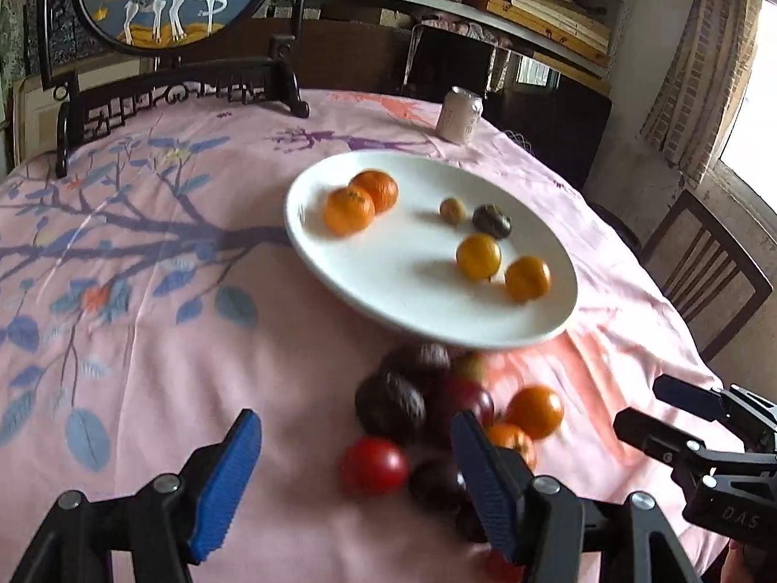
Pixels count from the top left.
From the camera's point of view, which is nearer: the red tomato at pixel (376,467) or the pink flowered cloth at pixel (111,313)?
The red tomato is nearer.
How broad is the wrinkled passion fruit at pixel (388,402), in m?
About 0.04 m.
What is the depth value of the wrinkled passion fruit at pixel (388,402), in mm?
Estimated at 165 mm.
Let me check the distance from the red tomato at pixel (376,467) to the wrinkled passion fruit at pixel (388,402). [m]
Best guess: 0.03 m.
